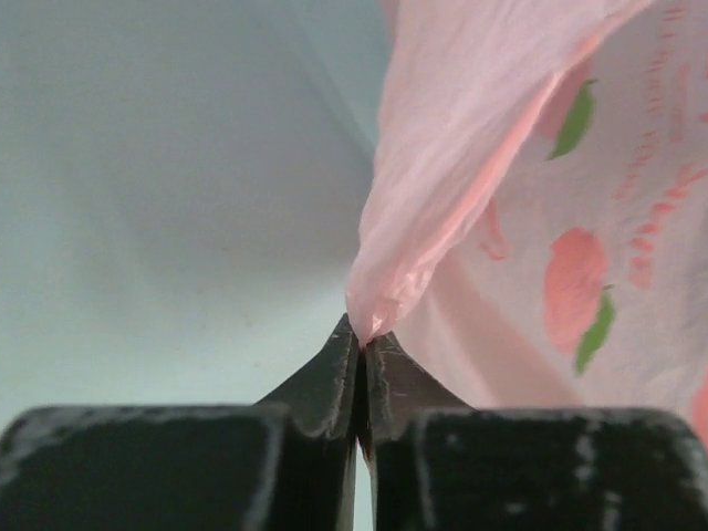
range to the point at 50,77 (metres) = 0.31
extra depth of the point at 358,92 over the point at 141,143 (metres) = 0.16
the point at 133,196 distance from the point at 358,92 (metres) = 0.27
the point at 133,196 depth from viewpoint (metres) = 0.32
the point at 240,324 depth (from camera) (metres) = 0.33
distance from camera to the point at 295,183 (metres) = 0.40
